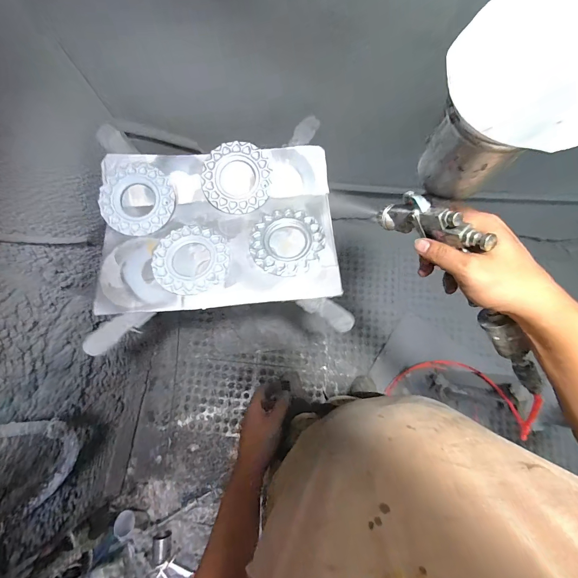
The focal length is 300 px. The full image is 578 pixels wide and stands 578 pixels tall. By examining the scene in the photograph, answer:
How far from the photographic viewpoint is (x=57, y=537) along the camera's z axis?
825 mm

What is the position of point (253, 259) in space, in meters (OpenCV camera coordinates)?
(-0.078, -0.064, 0.658)

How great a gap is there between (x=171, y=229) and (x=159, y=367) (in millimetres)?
791

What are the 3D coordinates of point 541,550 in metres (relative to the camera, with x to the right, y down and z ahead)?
(0.155, 0.160, 0.186)

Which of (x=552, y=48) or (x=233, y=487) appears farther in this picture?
(x=233, y=487)

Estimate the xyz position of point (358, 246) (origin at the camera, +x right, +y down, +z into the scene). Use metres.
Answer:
(0.321, -0.197, 1.414)

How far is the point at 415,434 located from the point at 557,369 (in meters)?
0.15

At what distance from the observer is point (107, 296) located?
63.3cm

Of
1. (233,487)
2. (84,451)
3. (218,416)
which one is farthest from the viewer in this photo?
(218,416)

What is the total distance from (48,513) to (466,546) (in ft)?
3.02

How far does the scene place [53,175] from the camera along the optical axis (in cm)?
72.7

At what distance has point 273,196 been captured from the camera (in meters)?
0.71

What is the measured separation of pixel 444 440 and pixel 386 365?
3.627ft

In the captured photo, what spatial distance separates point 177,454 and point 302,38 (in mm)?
1487

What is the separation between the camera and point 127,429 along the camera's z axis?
115.4cm

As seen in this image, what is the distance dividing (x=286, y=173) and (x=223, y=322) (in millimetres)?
818

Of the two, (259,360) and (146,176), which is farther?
(259,360)

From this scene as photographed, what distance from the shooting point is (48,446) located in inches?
27.18

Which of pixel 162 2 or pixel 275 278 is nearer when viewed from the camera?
pixel 275 278

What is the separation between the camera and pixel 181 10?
773mm

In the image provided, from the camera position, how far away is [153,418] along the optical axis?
1.24m

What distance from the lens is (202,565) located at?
368 mm

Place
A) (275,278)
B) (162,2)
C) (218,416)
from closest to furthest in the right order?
(275,278)
(162,2)
(218,416)
